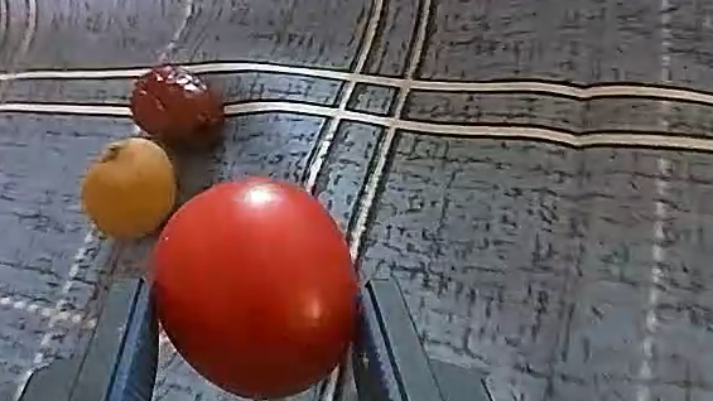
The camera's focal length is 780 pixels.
1. I'd like to know the width of the red tomato at (255, 288). Report lengths in cm. No need to be exact.
3 centimetres
2. Find the depth of the red tomato at (255, 288). Report lengths in cm. No need to be exact.
11 centimetres
